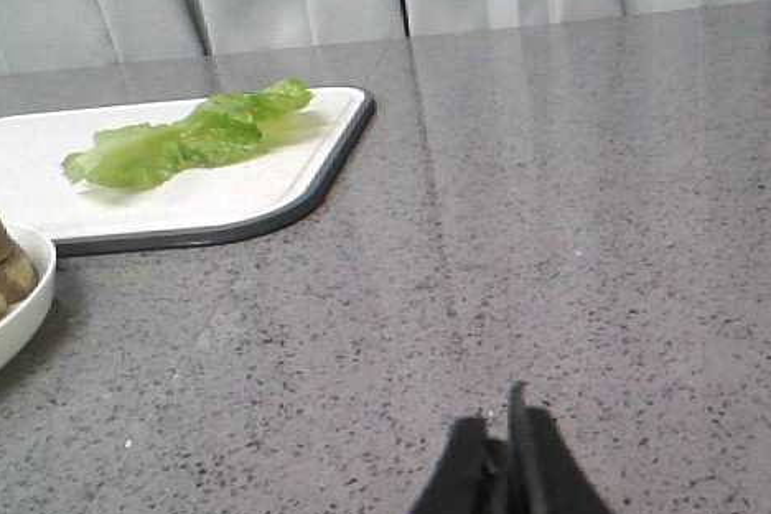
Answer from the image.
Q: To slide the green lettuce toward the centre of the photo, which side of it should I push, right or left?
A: Left
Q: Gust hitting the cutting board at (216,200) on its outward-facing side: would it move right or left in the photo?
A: Right
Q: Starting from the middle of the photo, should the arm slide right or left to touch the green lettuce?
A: Left
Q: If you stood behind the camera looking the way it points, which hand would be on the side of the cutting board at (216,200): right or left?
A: Left
